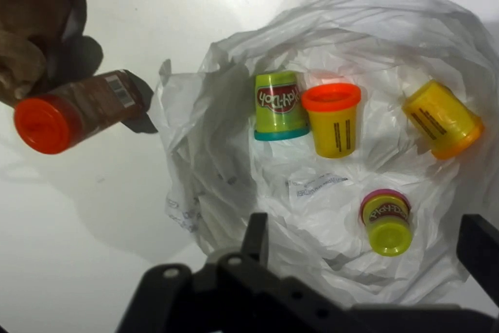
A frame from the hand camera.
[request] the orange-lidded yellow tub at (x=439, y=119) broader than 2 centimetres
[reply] Yes
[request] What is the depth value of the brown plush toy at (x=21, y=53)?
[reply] 27.5 centimetres
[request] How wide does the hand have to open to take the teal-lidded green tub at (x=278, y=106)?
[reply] 4.0 centimetres
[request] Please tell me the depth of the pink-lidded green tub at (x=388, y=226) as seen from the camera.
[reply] 32.5 centimetres
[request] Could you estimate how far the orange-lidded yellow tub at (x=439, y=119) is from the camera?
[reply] 29.1 centimetres
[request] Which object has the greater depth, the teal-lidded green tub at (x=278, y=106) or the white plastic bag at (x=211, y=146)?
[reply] The white plastic bag
